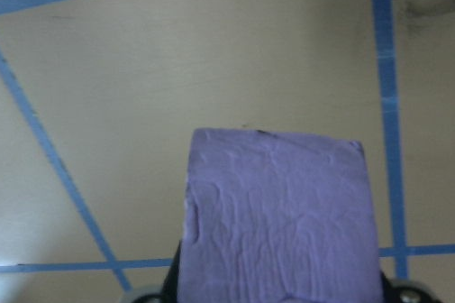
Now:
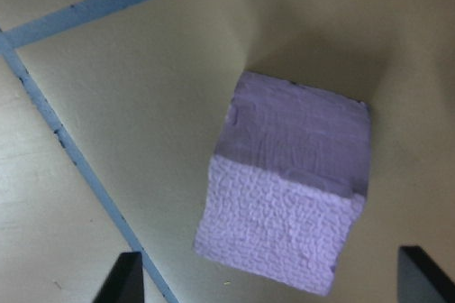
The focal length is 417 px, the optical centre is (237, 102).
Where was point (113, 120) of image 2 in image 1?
out of view
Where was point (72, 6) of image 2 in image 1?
out of view
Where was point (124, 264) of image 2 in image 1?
on the gripper
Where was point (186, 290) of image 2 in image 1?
out of view
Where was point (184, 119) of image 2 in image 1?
out of view
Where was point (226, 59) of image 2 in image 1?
out of view
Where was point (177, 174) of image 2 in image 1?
out of view
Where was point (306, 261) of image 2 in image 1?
out of view
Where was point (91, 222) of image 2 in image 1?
out of view
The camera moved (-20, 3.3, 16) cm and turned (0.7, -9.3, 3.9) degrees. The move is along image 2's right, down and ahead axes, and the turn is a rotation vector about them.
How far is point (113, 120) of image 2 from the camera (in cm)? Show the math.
In image 1: out of view, so can't triangulate
Estimated depth ≈ 22.3 cm
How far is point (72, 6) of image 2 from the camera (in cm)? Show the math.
In image 1: out of view, so can't triangulate
Estimated depth ≈ 19.3 cm
